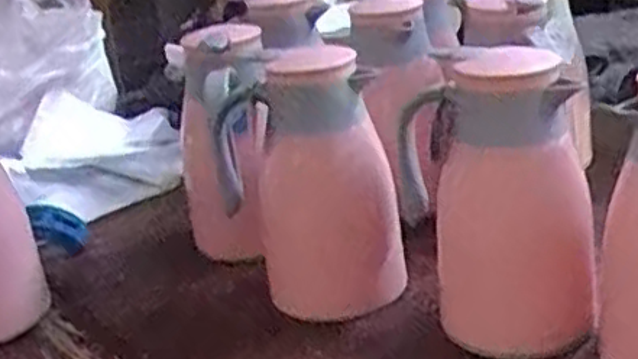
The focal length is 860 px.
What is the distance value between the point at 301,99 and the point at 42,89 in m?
0.78

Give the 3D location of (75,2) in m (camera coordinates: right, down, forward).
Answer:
(-0.398, -0.291, 1.420)

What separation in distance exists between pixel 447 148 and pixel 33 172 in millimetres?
886

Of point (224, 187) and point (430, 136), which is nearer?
point (430, 136)

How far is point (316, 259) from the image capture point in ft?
2.81

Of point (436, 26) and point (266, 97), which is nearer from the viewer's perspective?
point (266, 97)

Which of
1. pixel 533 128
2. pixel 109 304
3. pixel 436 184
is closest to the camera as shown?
pixel 533 128

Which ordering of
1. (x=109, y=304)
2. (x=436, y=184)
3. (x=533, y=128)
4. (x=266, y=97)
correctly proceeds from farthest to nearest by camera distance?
1. (x=109, y=304)
2. (x=266, y=97)
3. (x=436, y=184)
4. (x=533, y=128)

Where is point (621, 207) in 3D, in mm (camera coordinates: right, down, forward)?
(240, 22, 672)

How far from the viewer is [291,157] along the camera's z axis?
818 mm

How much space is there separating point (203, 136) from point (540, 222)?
14.68 inches

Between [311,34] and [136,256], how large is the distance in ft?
1.19

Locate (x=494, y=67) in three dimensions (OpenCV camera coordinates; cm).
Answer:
(14.2, -9.1, 69.2)

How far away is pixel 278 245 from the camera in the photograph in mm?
860

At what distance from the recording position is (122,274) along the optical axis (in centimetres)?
108.6

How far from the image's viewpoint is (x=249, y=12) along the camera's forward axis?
1.12m

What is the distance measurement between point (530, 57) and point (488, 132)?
7.0 centimetres

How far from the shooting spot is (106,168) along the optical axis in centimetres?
142.6

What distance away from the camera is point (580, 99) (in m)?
1.04

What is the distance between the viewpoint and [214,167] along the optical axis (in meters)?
0.89

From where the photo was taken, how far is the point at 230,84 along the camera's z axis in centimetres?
90.4

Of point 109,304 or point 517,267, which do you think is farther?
point 109,304

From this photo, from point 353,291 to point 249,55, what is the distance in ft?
0.88
